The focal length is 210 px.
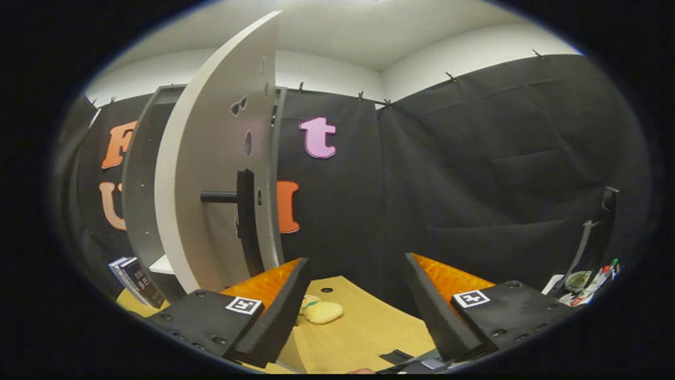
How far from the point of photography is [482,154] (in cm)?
76.9

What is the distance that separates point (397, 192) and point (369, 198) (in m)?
0.163

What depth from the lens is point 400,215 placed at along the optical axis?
1116 mm

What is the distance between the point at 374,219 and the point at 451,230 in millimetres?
442

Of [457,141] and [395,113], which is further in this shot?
[395,113]

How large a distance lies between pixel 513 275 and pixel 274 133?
108.8 cm

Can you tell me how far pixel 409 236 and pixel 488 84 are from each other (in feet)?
3.442

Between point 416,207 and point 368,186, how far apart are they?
0.306m

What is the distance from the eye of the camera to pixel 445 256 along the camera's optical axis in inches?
34.15

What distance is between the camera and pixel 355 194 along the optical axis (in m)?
1.131

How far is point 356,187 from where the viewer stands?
3.730ft

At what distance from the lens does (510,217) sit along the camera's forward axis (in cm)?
64.2

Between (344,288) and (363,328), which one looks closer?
(363,328)

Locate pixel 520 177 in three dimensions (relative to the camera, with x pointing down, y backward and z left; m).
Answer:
(-0.062, -0.615, -0.768)

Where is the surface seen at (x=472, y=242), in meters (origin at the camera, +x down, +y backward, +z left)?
(0.280, -0.766, -0.611)

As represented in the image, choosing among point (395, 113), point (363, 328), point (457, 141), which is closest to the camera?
point (363, 328)

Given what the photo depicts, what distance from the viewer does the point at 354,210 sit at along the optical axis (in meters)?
1.119

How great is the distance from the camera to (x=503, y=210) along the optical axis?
676 millimetres

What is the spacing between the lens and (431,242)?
0.942 meters

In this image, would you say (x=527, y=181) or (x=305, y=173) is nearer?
(x=527, y=181)

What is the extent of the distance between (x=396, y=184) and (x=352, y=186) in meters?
0.259

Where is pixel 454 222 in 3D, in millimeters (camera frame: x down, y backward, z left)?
(177, -855, -554)

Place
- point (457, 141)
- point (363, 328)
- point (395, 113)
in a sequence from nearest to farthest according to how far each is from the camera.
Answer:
1. point (363, 328)
2. point (457, 141)
3. point (395, 113)
